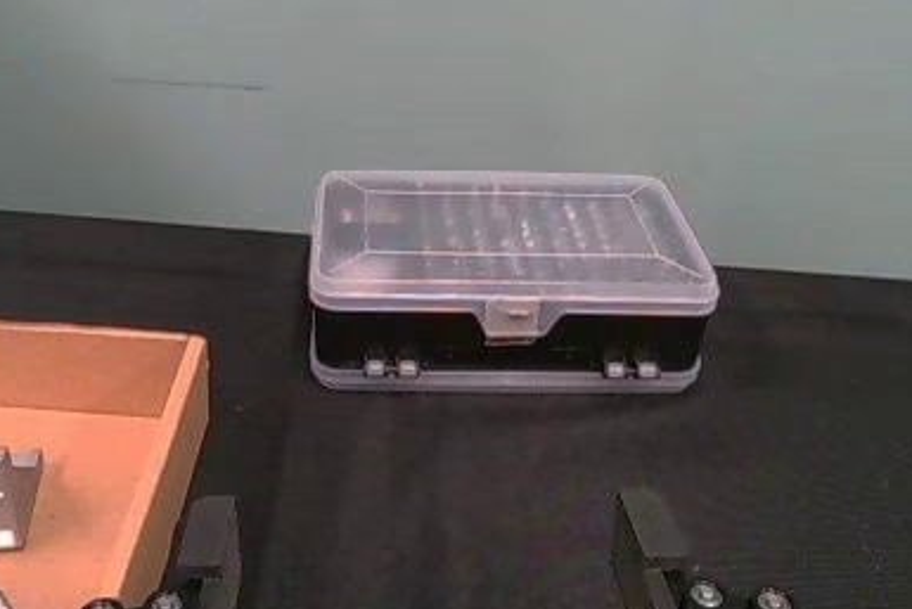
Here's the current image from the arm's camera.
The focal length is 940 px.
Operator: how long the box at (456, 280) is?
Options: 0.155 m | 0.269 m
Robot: 0.155 m
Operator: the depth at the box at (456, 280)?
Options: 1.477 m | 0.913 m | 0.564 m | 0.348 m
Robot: 0.348 m
